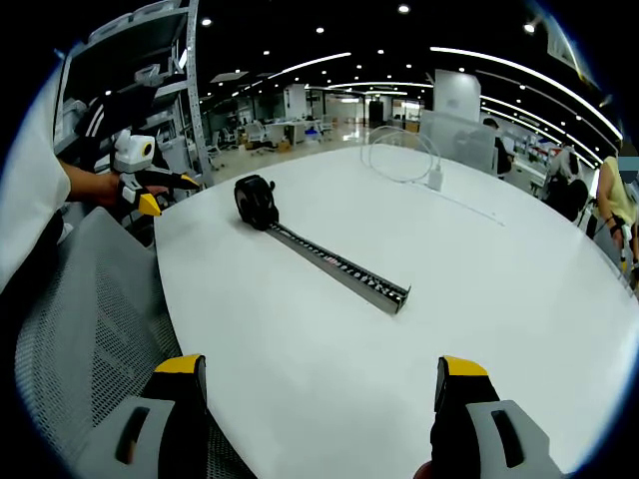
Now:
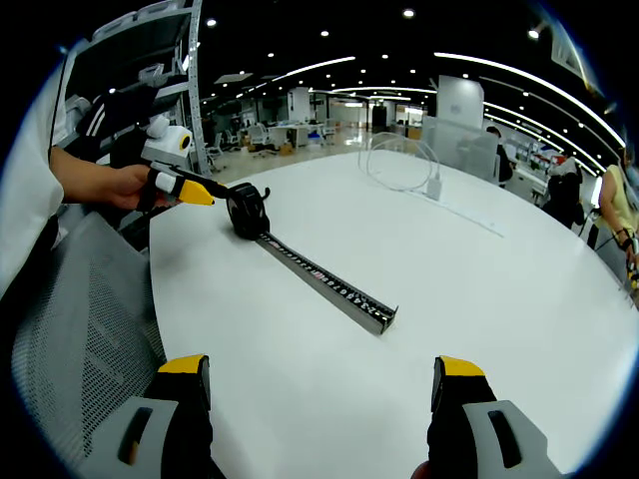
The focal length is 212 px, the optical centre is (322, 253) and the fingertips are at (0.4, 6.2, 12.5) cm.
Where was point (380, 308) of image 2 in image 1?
[393, 289]
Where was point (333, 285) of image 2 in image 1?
[347, 269]
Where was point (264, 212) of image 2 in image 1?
[273, 202]
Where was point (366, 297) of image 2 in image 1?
[380, 279]
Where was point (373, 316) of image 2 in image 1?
[388, 297]
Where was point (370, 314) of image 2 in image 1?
[385, 295]
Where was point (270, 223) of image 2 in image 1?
[278, 213]
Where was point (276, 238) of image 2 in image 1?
[285, 227]
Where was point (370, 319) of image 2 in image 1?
[385, 300]
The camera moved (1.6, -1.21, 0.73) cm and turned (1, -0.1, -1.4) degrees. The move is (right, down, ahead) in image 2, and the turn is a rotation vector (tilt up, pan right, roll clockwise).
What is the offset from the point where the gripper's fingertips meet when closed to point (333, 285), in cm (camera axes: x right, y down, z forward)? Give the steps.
In image 1: (347, 269)
Lens distortion: small
Without the rotation = (347, 269) rotated by (-1, 0.1, 1.4) degrees = (347, 273)
Disparity in x = 347 − 333 = 14 px
Pixels from centre = 347 − 322 = 25 px
Depth = (focal length × move right − pixels from centre × move ahead) / disparity = (212 × 1.6 − 25 × 0.73) / 14 = (339.2 − 18.25) / 14 = 320.95 / 14 = 22.9 cm
Right of the camera = (x − centre x) × depth / focal length = (333 − 322) × 22.9 / 212 = 1.2 cm
Down from the camera = (y − centre y) × depth / focal length = (285 − 253) × 22.9 / 212 = 3.5 cm
Offset = (right, down, depth) − fingertips = (1.2, 3.5, 22.9) − (0.4, 6.2, 12.5) = (0.8, -2.7, 10.4) cm
Between the fingers? no
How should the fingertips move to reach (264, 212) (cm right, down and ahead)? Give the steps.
In image 1: (273, 202)
Lens distortion: small
Without the rotation = (273, 202) rotated by (-1, 0.1, 1.4) degrees = (275, 205)
Disparity in x = 275 − 264 = 11 px
Pixels from centre = 275 − 322 = -47 px
Depth = (focal length × move right − pixels from centre × move ahead) / disparity = (212 × 1.6 − (-47) × 0.73) / 11 = (339.2 − (-34.31)) / 11 = 373.51 / 11 = 34.0 cm
Right of the camera ≈ -9.8 cm
Down from the camera ≈ -6.9 cm
Offset = (right, down, depth) − fingertips = (-9.8, -6.9, 34.0) − (0.4, 6.2, 12.5) = (-10.2, -13.1, 21.5) cm
Between the fingers? no
